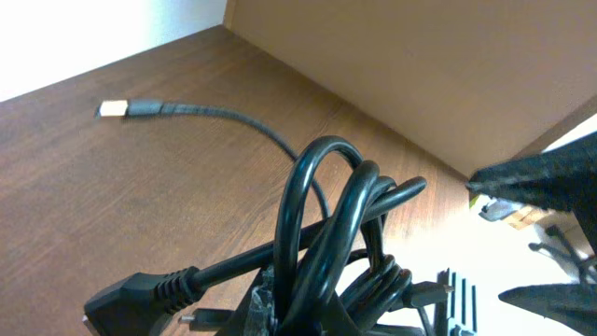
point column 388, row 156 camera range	731 millimetres
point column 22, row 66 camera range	448 millimetres
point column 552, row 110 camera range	634 millimetres
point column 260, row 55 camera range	824 millimetres
